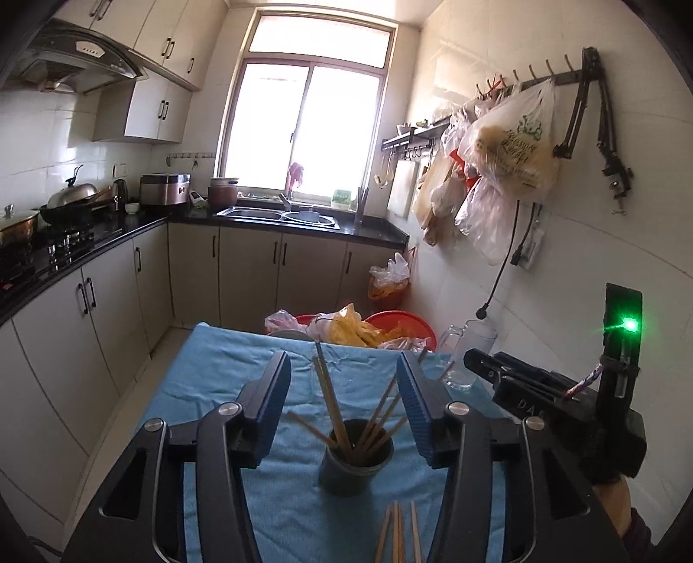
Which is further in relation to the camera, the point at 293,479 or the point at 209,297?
the point at 209,297

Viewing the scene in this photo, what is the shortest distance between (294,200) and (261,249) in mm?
670

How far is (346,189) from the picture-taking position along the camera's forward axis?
192.3cm

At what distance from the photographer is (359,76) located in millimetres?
1582

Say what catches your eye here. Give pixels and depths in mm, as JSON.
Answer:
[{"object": "blue-clothed desk", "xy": [225, 381], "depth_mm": 440}, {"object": "dark cup", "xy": [355, 470], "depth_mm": 249}]

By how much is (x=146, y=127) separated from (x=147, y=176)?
323mm

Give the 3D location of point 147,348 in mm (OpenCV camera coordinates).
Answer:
(-1142, 347, 1209)

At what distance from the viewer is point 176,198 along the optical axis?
1273 mm

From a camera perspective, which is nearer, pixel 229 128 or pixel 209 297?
pixel 209 297

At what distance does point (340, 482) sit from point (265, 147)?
2076 millimetres

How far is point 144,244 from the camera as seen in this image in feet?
3.513

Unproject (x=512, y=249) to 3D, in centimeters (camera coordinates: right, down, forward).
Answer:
(48.2, -11.2, 65.1)

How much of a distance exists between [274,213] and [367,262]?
0.684 meters

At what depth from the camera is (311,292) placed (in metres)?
1.567

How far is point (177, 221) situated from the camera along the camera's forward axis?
129.2 centimetres

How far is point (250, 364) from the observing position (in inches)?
19.81

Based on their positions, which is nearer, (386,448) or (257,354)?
(386,448)

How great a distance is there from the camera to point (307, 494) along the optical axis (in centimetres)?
28.0
